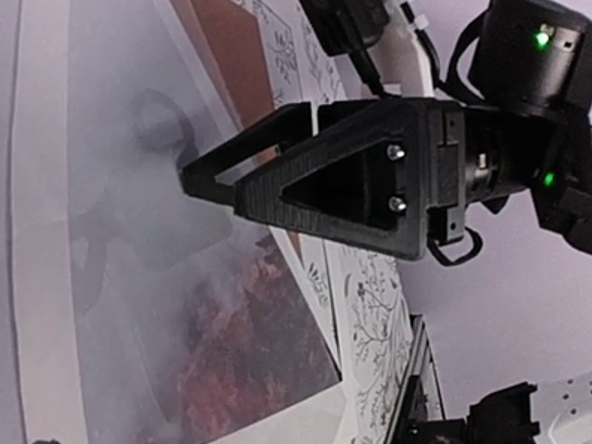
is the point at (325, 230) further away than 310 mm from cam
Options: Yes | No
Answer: No
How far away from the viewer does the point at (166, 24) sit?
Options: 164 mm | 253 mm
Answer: 253 mm
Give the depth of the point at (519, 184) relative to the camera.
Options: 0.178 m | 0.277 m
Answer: 0.277 m
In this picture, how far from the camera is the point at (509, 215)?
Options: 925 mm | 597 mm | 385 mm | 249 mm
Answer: 597 mm
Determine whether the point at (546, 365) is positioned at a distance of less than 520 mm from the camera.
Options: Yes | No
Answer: No
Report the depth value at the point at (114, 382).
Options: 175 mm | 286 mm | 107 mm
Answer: 175 mm
